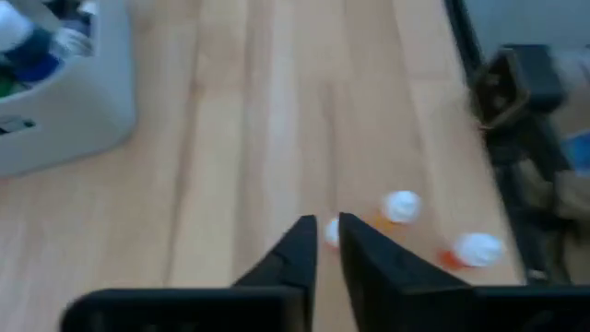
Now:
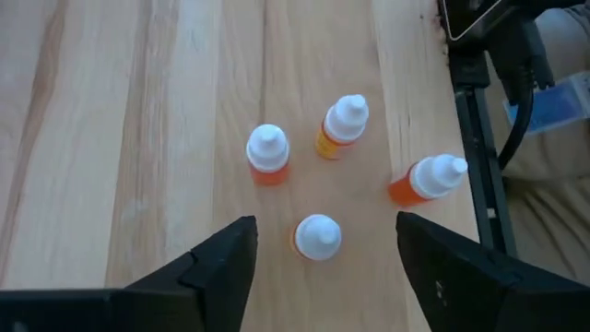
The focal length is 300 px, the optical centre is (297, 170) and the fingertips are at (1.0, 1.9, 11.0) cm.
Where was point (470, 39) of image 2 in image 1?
[502, 127]
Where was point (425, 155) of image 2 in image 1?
[469, 229]
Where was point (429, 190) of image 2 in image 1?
[470, 262]
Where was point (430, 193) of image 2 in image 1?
[471, 264]
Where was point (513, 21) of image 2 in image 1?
[531, 120]
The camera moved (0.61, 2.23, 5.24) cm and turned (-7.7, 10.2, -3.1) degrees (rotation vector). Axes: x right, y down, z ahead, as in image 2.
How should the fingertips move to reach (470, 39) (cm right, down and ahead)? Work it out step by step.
Same point in image 1: (502, 127)
Lens distortion: small
With the camera's turn undone = (502, 127) rotated by (7.7, -10.2, 3.1) degrees = (438, 100)
Shift in y = 100 − 39 = 61 px
Pixels from centre = 100 − 170 = -70 px
Depth = (focal length × move down − pixels from centre × move ahead) ÷ shift = (300 × 2.23 − (-70) × 5.24) ÷ 61 = (669 − (-366.8)) ÷ 61 = 1035.8 ÷ 61 = 17.0 cm
Right of the camera ≈ 10.0 cm
Down from the camera ≈ -7.5 cm
From the fingertips = (right, down, depth) − fingertips = (10.0, -7.5, 17.0) − (1.0, 1.9, 11.0) = (9.0, -9.4, 6.0) cm
Between the fingers? no
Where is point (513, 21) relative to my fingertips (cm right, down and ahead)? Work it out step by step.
Same point in image 1: (531, 120)
Lens distortion: small
With the camera's turn undone = (531, 120) rotated by (7.7, -10.2, 3.1) degrees = (463, 96)
Shift in y = 96 − 21 = 75 px
Pixels from centre = 96 − 170 = -74 px
Depth = (focal length × move down − pixels from centre × move ahead) ÷ shift = (300 × 2.23 − (-74) × 5.24) ÷ 75 = (669 − (-387.76)) ÷ 75 = 1056.76 ÷ 75 = 14.1 cm
Right of the camera ≈ 10.3 cm
Down from the camera ≈ -7.1 cm
From the fingertips = (right, down, depth) − fingertips = (10.3, -7.1, 14.1) − (1.0, 1.9, 11.0) = (9.3, -9.0, 3.1) cm
Between the fingers? no
